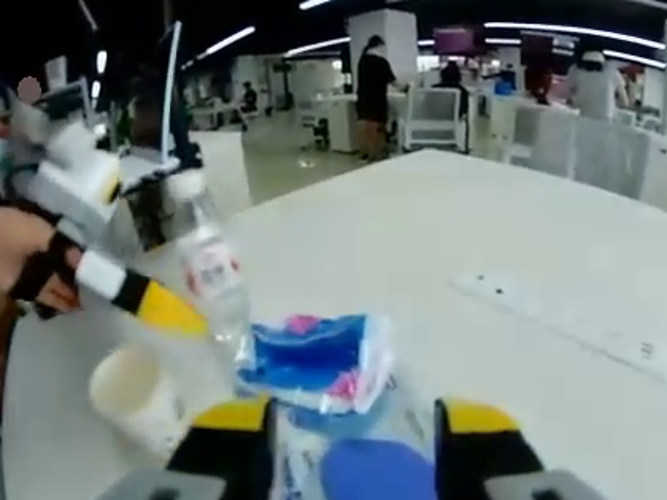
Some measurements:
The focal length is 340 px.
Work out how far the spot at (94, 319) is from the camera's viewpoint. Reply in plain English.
The spot at (94, 319) lies at roughly 0.38 metres from the camera.
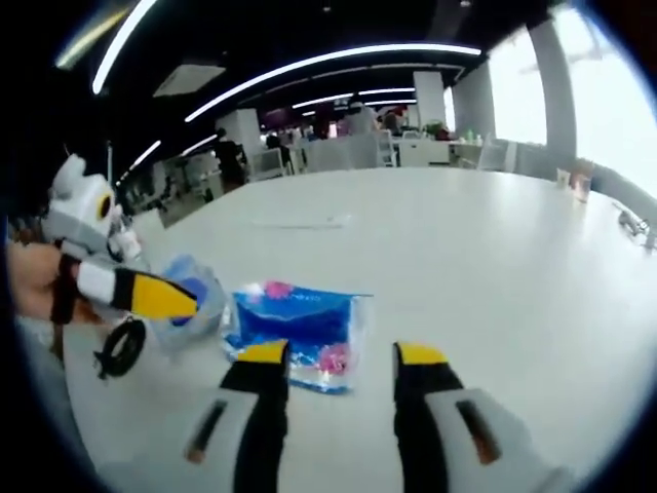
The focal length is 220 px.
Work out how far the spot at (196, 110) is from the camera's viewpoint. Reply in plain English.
The spot at (196, 110) lies at roughly 3.45 metres from the camera.
